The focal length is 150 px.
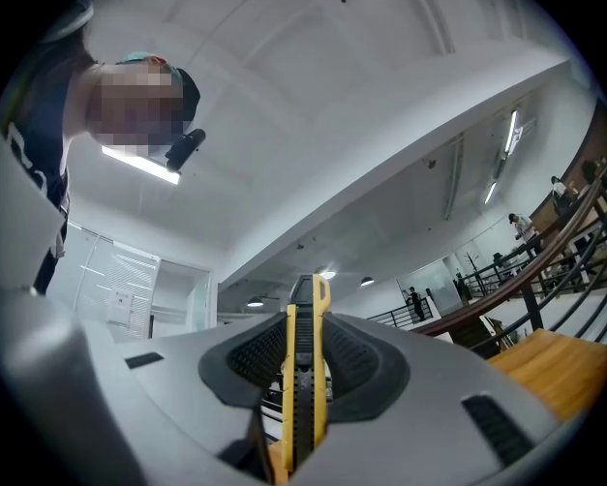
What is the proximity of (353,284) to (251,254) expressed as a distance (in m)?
5.94

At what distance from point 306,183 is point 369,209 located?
9.020ft

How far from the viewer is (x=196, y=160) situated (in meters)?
1.98

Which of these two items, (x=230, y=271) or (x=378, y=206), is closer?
(x=230, y=271)

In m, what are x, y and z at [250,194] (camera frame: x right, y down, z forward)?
(-1.076, -0.990, 2.779)

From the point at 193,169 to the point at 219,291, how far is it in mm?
2396

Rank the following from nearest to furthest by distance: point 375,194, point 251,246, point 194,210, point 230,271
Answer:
1. point 251,246
2. point 230,271
3. point 194,210
4. point 375,194

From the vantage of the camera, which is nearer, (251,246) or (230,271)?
(251,246)

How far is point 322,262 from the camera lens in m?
5.82

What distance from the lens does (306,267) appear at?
5887 millimetres

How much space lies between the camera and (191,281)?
2.49 m

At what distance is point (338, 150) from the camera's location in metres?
1.43

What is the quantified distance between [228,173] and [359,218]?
134.29 inches

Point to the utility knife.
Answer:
(304,383)

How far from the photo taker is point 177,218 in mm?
2517

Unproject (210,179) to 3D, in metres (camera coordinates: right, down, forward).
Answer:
(-1.727, -1.180, 2.329)

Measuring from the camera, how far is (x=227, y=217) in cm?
315.3

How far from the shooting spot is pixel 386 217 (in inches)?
160.67
